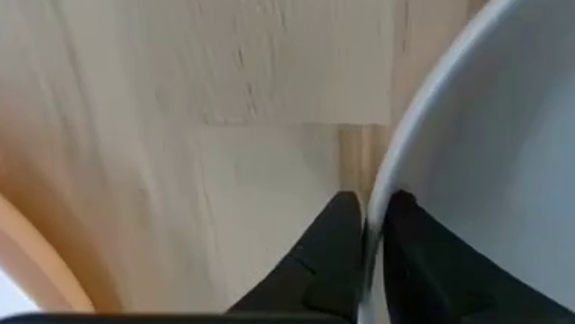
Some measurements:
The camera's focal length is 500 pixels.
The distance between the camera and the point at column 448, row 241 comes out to 3.1 in.
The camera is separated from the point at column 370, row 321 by 4.3 in.
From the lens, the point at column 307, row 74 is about 3.8 in away.
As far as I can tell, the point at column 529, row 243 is 4.3 in from the camera.
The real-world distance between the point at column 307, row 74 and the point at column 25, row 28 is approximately 2.1 in.
